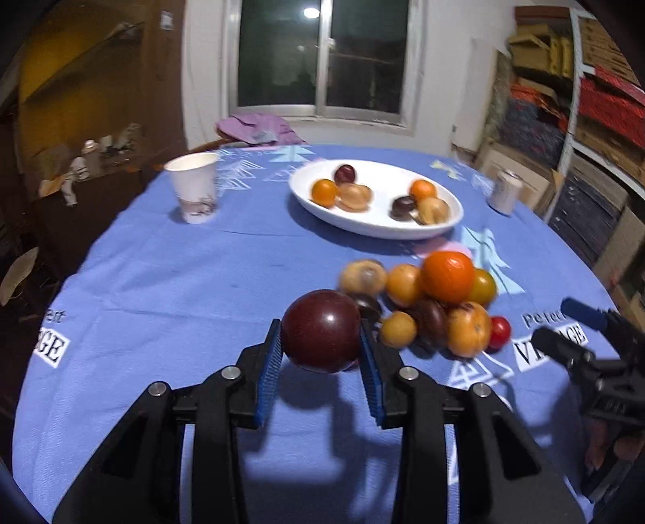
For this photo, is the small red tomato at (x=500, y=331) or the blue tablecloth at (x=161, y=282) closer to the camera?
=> small red tomato
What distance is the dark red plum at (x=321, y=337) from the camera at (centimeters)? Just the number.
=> 10.0
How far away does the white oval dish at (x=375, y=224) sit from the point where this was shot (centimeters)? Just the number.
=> 24.8
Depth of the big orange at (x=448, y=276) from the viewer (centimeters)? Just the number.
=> 15.8
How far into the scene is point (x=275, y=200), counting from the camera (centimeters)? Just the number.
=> 36.3
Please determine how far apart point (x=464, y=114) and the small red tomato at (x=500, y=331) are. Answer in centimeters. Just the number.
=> 164.7
